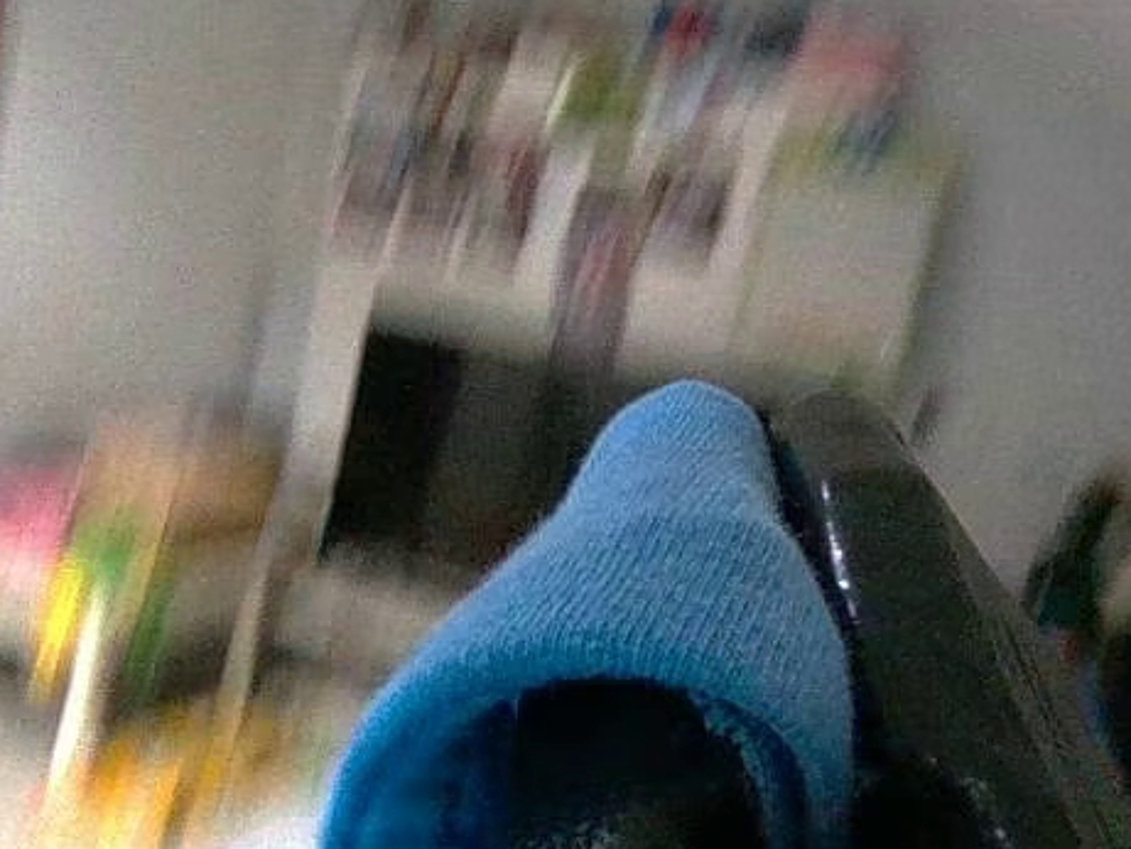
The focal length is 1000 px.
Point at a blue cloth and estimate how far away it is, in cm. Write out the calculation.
Location: (668, 575)
Opposite edges: (393, 678), (847, 678)
Size in pixels = 847 - 393 = 454 px
Physical size ≈ 2.8 cm
Depth = focal length * physical size / size in pixels = 1000 * 2.8 / 454 = 6.2 cm
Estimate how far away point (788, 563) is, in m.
0.065
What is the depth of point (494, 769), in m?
0.061
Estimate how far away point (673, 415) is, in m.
0.088
